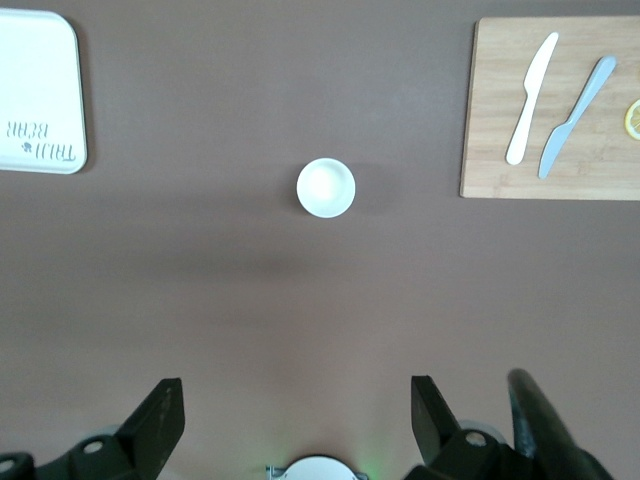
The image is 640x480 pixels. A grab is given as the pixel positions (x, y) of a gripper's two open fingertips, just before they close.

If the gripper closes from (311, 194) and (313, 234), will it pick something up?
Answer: No

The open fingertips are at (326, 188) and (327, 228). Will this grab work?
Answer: Yes

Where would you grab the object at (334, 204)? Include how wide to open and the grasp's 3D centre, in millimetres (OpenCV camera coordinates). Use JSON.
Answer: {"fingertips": [[294, 187], [354, 198]], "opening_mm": 90, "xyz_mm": [4, -72, 572]}

